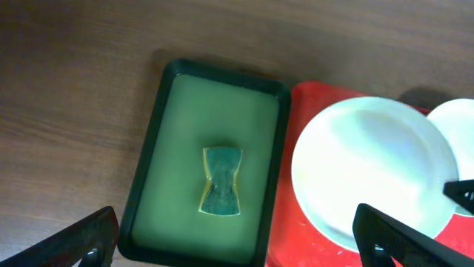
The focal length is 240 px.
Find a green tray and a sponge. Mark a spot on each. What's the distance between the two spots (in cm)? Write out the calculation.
Green tray: pixel (144, 179), depth ~ 33.3 cm
Sponge: pixel (221, 182), depth ~ 32.8 cm
Offset across the image ~ 10.6 cm
Depth offset = 33.3 - 32.8 = 0.5 cm
Straight-line distance = sqrt(offset across the image**2 + depth offset**2) = sqrt(10.6**2 + 0.5**2) = 10.6 cm
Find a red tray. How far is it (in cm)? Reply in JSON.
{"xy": [285, 222], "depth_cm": 35.2}
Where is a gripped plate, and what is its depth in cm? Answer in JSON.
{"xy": [371, 171], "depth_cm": 28.6}
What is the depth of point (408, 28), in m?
0.46
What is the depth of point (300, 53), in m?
0.41
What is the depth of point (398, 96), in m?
0.42
